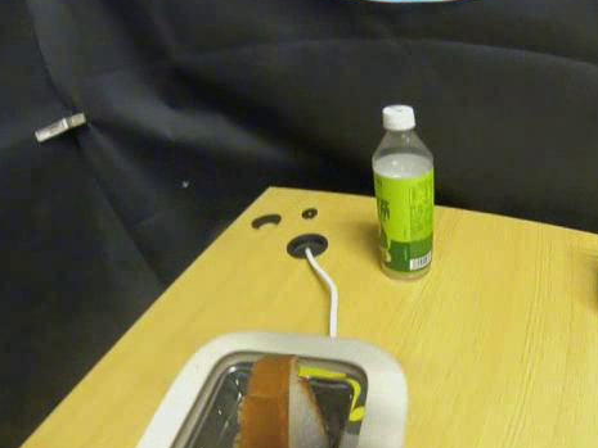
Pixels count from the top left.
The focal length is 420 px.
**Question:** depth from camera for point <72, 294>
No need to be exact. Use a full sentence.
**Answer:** From the viewpoint of this photo, point <72, 294> is 77 centimetres away.

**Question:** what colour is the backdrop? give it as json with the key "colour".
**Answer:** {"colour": "black"}

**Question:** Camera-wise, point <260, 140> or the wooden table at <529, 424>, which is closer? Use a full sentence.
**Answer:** Looking at point <260, 140> and the wooden table at <529, 424>, the camera sits closer to the wooden table at <529, 424>.

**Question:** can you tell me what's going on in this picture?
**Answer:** a bottle with a green label stands on a light wooden table, near a white-rimmed appliance that looks like a toaster with a piece of bread in it, in front of black cloth.

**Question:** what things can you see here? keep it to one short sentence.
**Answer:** there's a bottle, a wooden table, a white cord, some bread, a white toaster-like appliance, a clip and black cloth.

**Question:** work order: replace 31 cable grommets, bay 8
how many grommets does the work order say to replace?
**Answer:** it says to replace 31 cable grommets.

